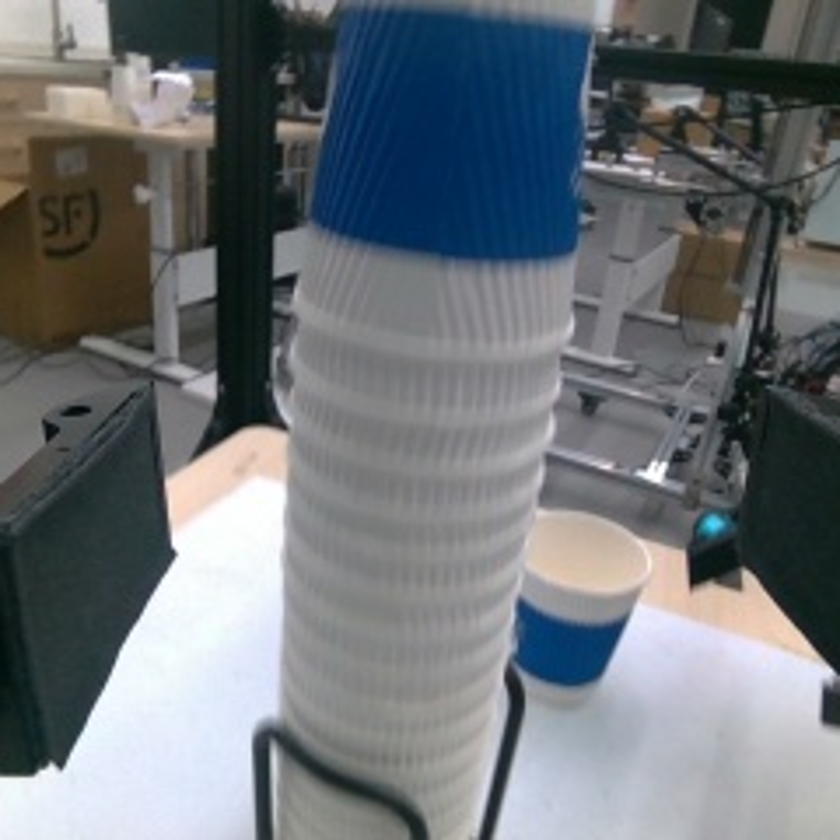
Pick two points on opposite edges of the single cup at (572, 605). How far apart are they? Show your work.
True size ≈ 10.1 cm
Edges: (545, 686), (601, 520)
Size in the image = √((601 − 545)² + (686 − 520)²) = 175 px
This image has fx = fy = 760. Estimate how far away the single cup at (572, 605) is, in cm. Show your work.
Depth = focal length × true size / size in the image = 760 × 10.1 / 175 = 43.9 cm
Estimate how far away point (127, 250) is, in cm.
255.0
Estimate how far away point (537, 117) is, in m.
0.167
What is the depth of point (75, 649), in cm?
7.6
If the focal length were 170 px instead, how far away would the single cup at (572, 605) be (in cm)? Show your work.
Depth = focal length × true size / size in the image = 170 × 10.1 / 175 = 9.8 cm
